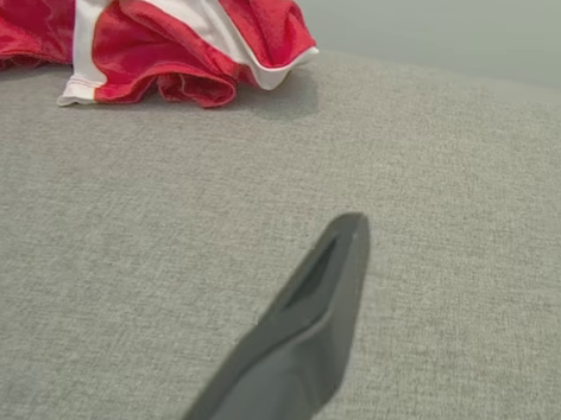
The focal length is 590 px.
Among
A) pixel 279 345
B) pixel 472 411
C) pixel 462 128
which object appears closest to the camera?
pixel 279 345

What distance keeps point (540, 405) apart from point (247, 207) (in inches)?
6.28

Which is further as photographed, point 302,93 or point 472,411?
point 302,93

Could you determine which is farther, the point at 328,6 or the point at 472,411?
the point at 328,6

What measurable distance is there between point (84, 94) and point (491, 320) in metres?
0.261

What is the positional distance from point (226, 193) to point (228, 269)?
5.2 centimetres

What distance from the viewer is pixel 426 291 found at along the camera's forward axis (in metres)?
0.239

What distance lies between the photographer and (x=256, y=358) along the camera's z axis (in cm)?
7.9

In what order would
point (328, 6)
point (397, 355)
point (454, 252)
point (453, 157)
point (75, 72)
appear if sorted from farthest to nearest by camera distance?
point (328, 6) > point (75, 72) > point (453, 157) > point (454, 252) > point (397, 355)

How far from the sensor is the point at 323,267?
94 mm

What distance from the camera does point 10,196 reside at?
0.303m

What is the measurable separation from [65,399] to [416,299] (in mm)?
126

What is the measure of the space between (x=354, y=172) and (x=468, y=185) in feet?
0.200

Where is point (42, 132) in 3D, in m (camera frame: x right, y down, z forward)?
(-0.119, -0.041, 0.350)

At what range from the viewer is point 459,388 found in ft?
0.667

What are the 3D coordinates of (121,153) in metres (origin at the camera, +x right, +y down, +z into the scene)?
(-0.076, -0.029, 0.329)

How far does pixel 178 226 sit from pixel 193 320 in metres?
0.056

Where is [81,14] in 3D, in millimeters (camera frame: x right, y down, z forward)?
(-106, -108, 362)

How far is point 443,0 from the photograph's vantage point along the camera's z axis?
2.232 feet

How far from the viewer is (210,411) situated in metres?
0.073

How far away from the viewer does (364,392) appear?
20.6 centimetres

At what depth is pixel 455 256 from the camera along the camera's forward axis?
0.253 metres
